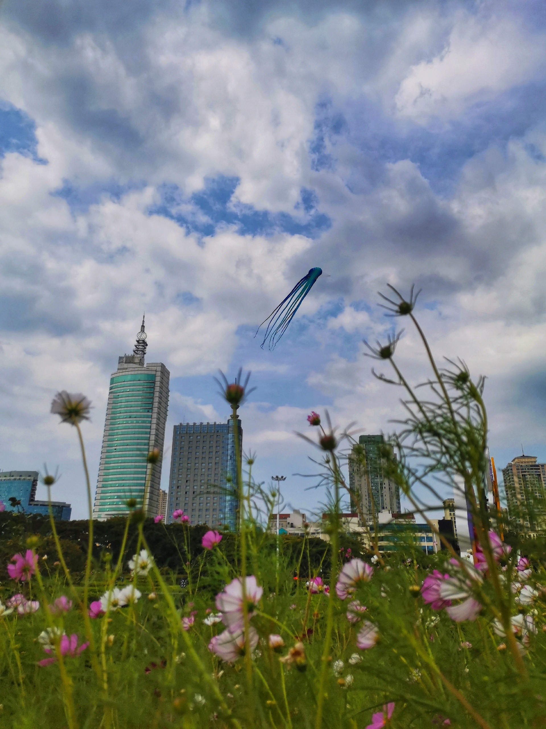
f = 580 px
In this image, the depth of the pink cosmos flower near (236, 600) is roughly 68.9 cm.
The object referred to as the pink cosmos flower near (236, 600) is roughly 6.5 cm long.
